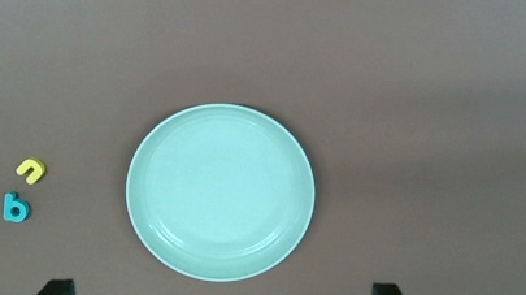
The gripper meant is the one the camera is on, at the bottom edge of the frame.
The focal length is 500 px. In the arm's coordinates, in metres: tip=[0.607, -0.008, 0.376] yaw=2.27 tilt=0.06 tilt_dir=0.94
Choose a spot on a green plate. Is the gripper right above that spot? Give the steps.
Green plate: pixel (218, 191)
Where the gripper would land: (242, 110)
Error right in the picture ~ -0.027 m
Error up in the picture ~ -0.093 m
Picture right, in the arm's axes = (cos(yaw), sin(yaw)) = (cos(2.27), sin(2.27)) = (-0.644, 0.765)
Picture up, in the arm's axes = (-sin(yaw), cos(yaw)) = (-0.765, -0.644)
Move = error right * picture right + error up * picture up = -0.027 * (-0.644, 0.765) + (-0.093) * (-0.765, -0.644) = (0.089, 0.039) m
Target = tip + move = (0.607, -0.008) + (0.089, 0.039) = (0.696, 0.031) m
Distance to move = sqrt(0.089**2 + 0.039**2) = 0.097 m
Lined up (within 0.02 m)? 0.097 >= 0.02, so no
